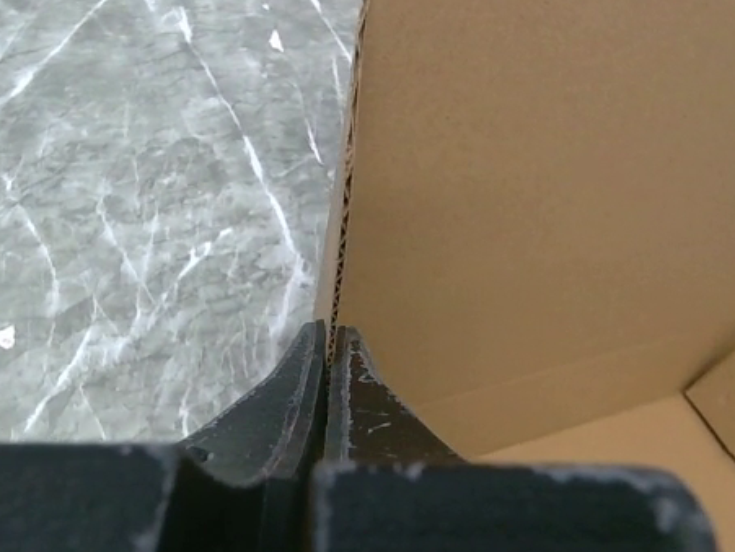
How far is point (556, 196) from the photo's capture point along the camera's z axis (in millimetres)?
197

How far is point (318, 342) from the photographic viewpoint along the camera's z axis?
0.13 meters

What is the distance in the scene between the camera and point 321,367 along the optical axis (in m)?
0.12

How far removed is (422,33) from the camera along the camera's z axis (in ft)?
0.44

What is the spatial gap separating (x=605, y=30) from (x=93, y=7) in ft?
1.14

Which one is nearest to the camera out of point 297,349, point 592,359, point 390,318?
point 297,349

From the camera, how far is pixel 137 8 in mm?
403

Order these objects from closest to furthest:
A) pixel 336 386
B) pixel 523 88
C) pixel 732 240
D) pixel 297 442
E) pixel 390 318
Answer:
pixel 297 442
pixel 336 386
pixel 523 88
pixel 390 318
pixel 732 240

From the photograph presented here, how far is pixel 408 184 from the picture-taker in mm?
169

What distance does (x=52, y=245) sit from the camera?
316mm

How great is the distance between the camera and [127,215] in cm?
33.5

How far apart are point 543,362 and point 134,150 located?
0.806 feet

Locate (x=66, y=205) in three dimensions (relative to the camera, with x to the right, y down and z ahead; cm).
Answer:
(-15.7, -3.6, 32.8)

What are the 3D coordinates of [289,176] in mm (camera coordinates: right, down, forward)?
(-46, -59, 378)

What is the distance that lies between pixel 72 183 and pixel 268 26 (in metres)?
0.18

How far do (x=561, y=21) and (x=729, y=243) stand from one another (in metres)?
0.16

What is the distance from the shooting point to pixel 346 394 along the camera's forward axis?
0.10 meters

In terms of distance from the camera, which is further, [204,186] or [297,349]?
[204,186]

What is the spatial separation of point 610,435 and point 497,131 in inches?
9.43

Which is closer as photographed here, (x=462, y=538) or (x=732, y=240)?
(x=462, y=538)

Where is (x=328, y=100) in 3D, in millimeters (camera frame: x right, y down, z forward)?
(-26, -115, 415)

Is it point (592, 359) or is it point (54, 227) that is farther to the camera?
point (54, 227)

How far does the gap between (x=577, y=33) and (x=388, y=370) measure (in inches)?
5.21
